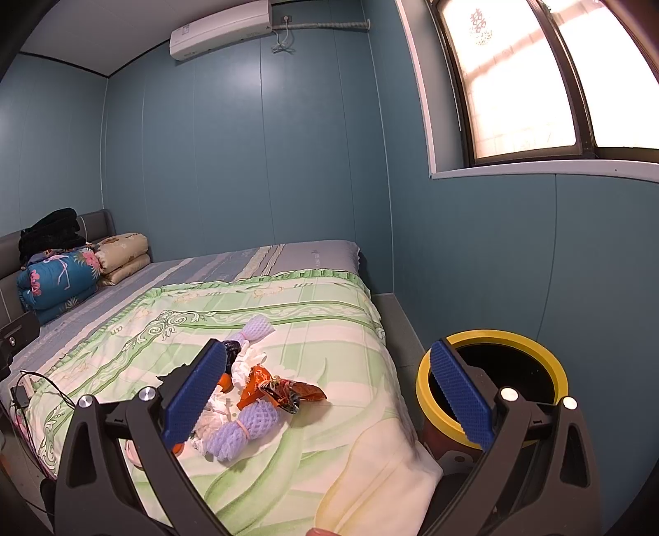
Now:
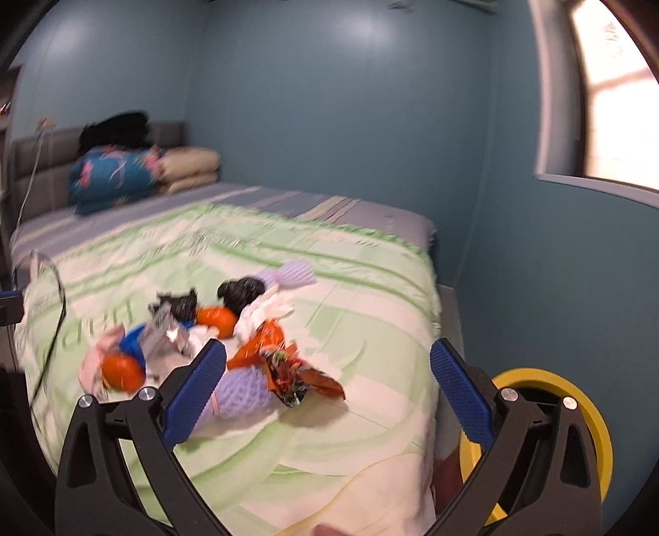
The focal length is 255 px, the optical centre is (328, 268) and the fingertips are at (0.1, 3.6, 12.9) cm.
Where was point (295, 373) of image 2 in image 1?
[288, 388]
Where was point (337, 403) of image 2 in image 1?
[323, 403]
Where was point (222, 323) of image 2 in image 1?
[222, 381]
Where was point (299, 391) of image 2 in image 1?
[295, 400]
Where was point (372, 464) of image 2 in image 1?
[362, 432]
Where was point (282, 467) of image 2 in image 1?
[305, 453]
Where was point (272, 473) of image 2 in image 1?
[301, 460]
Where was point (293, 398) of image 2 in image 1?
[294, 407]
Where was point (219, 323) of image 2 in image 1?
[218, 381]
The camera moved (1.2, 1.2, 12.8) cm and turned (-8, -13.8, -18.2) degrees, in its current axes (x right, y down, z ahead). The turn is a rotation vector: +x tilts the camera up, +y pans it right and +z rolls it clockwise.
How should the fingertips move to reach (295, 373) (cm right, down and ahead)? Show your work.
Same point in image 1: (288, 388)
Lens distortion: too large to triangulate
Estimated depth ~ 20.6 cm
Right of the camera ~ -2.9 cm
Down from the camera ~ 9.1 cm
Offset = (right, down, depth) - fingertips = (-2.9, 9.1, 20.6) - (0.1, 3.6, 12.9) = (-3.0, 5.5, 7.7) cm
Between the fingers? no
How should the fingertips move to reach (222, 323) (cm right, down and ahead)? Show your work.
Same point in image 1: (222, 381)
Lens distortion: too large to triangulate
Estimated depth ~ 33.1 cm
Right of the camera ~ -15.1 cm
Down from the camera ~ 7.8 cm
Offset = (right, down, depth) - fingertips = (-15.1, 7.8, 33.1) - (0.1, 3.6, 12.9) = (-15.2, 4.2, 20.2) cm
Between the fingers? no
